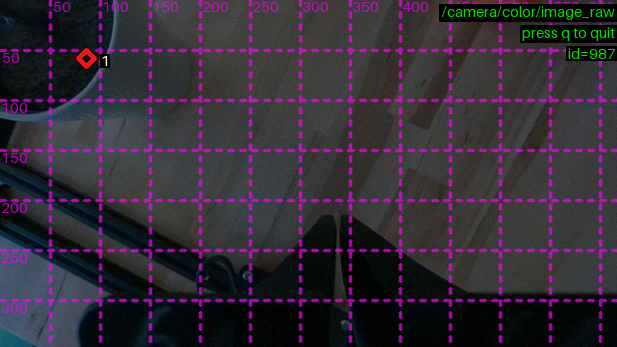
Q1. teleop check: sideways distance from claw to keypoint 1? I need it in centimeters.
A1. 16.5cm to the left

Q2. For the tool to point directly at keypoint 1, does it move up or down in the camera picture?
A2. Up

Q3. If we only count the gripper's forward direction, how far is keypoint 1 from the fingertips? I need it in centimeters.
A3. 13.0cm

